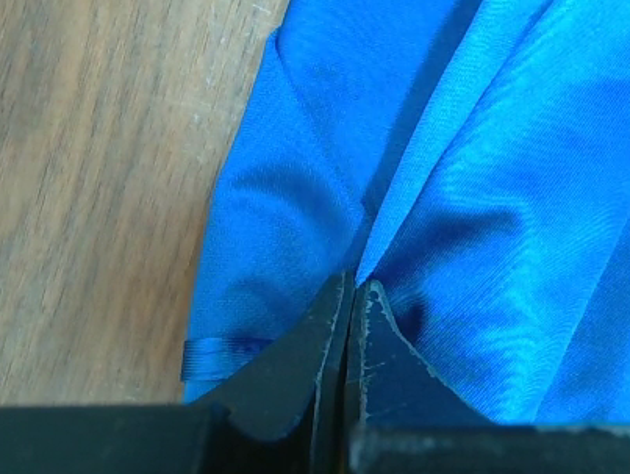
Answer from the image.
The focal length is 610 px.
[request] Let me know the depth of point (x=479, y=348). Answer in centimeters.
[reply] 14.1 cm
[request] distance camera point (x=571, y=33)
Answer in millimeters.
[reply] 137 mm
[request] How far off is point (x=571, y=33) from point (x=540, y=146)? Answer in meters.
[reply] 0.028 m
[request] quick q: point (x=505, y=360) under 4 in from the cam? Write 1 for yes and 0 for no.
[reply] 0
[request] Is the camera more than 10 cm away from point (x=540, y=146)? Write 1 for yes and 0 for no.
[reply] 1
